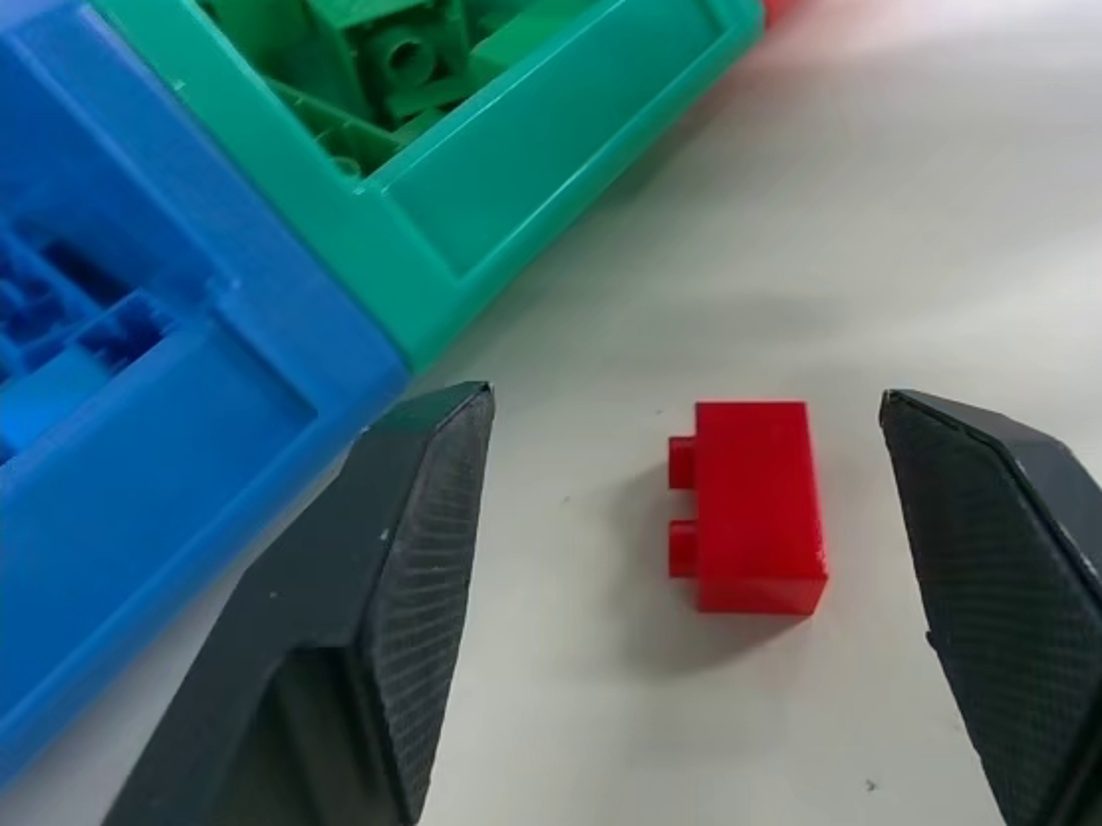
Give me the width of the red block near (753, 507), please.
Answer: 0.8 inches
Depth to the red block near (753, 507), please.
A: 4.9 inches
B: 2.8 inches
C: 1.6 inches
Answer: A
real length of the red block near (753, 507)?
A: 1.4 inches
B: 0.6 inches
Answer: A
